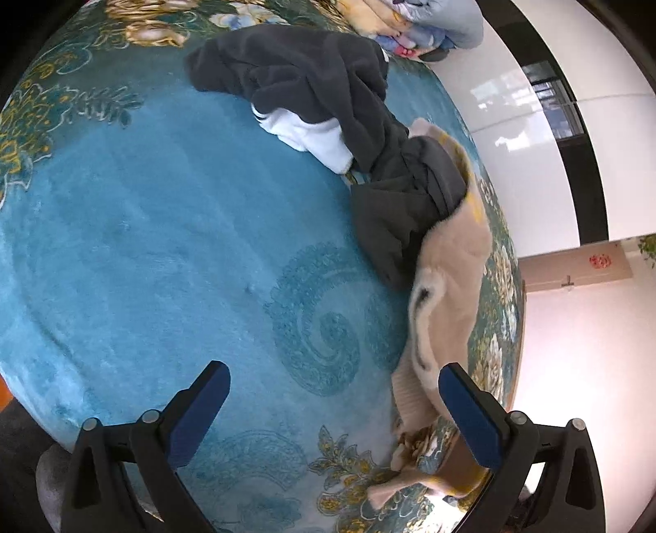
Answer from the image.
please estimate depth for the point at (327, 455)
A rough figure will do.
253 mm
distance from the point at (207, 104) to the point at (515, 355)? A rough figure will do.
1473 mm
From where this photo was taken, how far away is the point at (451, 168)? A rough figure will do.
303 mm
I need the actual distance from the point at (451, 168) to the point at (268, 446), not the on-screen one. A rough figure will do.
418 mm
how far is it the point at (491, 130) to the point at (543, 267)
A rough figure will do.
2458 mm
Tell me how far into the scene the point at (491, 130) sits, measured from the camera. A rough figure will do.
1147 mm
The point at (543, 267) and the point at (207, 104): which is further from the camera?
the point at (543, 267)
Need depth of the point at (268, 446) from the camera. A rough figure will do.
212 mm
